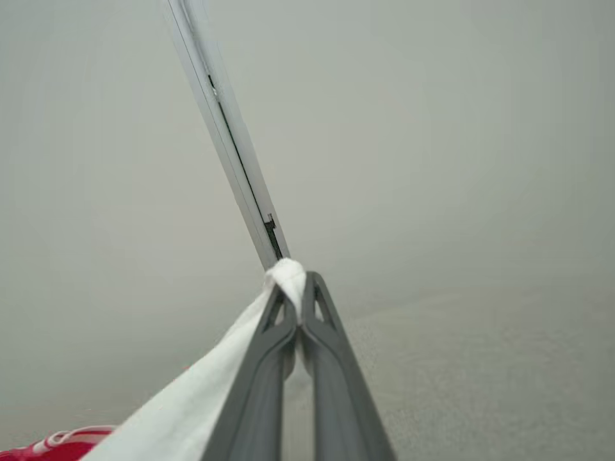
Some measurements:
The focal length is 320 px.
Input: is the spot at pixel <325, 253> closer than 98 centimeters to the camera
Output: yes
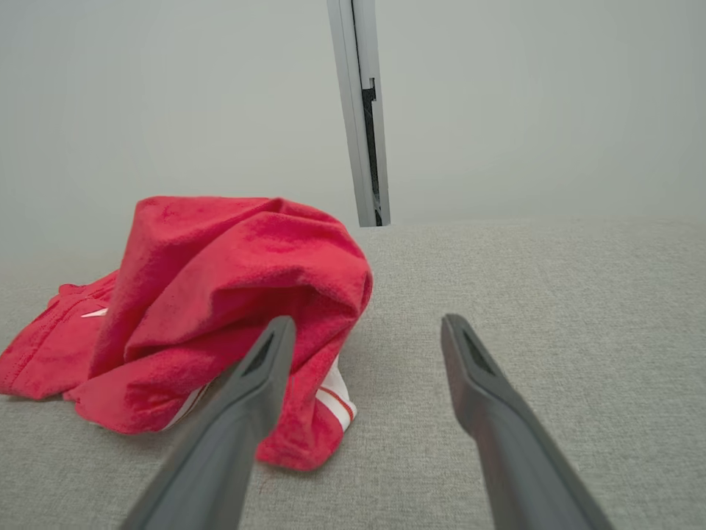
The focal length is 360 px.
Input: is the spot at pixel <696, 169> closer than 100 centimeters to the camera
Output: yes
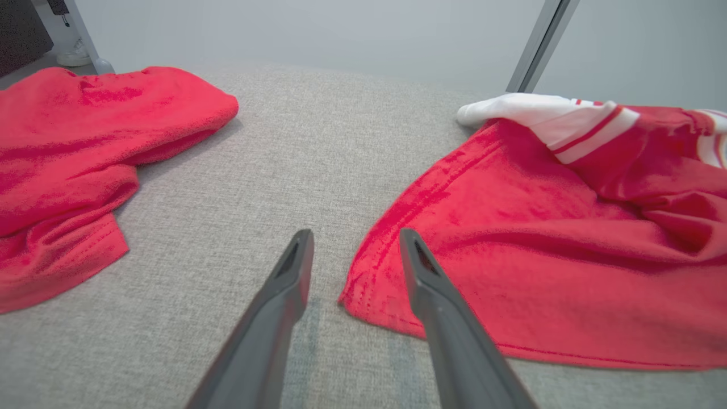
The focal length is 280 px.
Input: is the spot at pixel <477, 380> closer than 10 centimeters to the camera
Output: yes
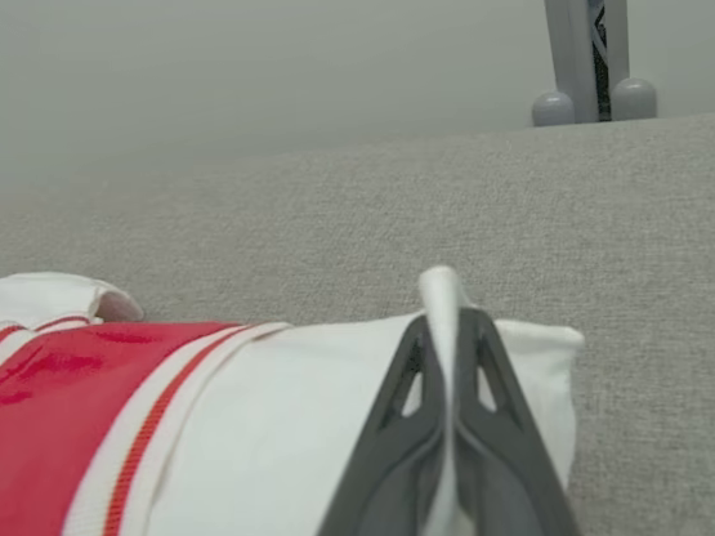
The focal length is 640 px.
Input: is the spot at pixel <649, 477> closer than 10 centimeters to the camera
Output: no
